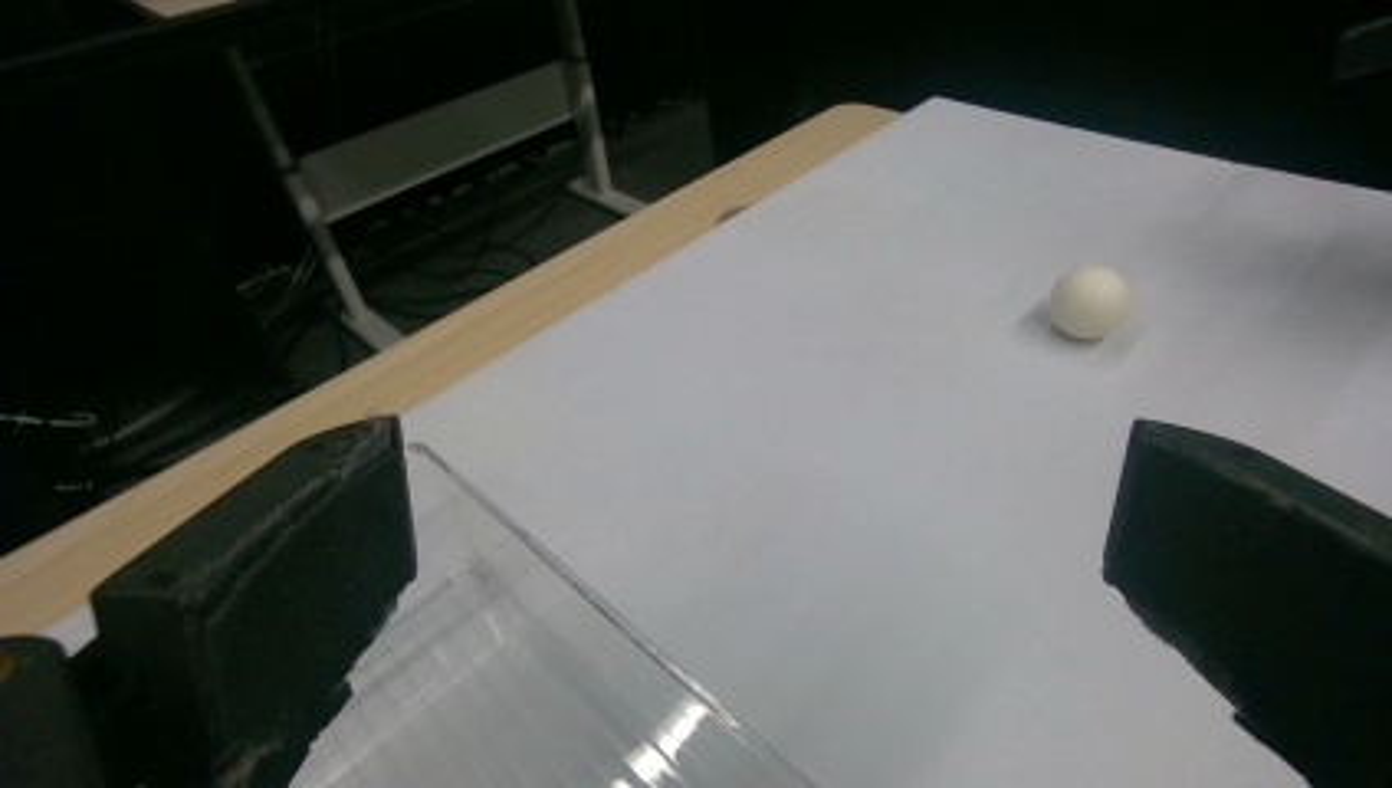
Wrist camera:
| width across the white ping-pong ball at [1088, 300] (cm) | 4.0 |
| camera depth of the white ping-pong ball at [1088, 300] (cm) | 37.7 |
